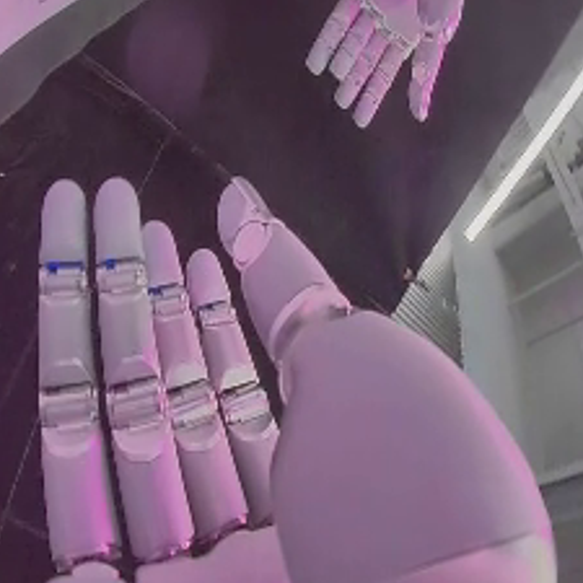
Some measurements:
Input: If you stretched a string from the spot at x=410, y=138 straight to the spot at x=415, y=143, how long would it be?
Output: about 1.1 inches
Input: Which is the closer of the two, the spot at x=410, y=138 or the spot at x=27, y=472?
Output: the spot at x=27, y=472
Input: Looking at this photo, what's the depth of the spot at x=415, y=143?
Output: about 44.0 inches
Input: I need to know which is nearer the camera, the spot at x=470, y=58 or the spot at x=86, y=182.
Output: the spot at x=86, y=182
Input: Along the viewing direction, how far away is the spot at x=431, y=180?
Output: about 47.1 inches
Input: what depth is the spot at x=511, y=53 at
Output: about 38.6 inches
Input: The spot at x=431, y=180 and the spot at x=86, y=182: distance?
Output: about 43.2 inches
